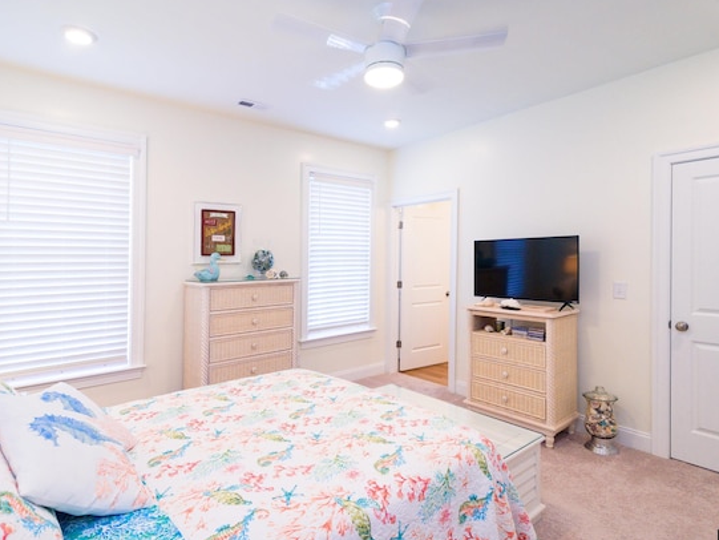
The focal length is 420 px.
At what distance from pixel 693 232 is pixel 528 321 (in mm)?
1278

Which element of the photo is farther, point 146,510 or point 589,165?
point 589,165

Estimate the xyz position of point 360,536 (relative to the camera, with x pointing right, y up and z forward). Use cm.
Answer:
(0, -73, 118)

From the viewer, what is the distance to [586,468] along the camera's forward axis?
2765 millimetres

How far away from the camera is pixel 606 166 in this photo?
10.5ft

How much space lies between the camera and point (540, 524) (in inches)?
85.8

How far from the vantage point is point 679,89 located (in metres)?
2.82

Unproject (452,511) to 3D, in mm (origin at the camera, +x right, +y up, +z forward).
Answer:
(317, -821, 1451)

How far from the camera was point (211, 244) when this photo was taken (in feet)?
12.3

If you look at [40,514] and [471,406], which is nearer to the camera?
[40,514]

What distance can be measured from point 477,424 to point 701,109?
2.49m

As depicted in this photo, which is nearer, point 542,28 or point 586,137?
point 542,28

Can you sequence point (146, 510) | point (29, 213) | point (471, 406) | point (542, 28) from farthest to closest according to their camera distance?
point (471, 406)
point (29, 213)
point (542, 28)
point (146, 510)

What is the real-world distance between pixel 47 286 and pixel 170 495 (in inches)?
97.7

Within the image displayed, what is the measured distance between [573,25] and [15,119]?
11.7ft

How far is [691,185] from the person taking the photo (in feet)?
9.13

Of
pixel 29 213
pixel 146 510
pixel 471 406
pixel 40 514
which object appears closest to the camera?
pixel 40 514

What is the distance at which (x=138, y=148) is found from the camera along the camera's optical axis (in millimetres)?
3354

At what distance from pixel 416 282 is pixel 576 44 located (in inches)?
124

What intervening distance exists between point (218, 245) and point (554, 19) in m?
2.99

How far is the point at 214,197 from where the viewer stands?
3774 mm

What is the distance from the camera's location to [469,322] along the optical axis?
367 cm

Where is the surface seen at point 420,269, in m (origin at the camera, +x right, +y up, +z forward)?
(0.76, 0.01, 5.27)
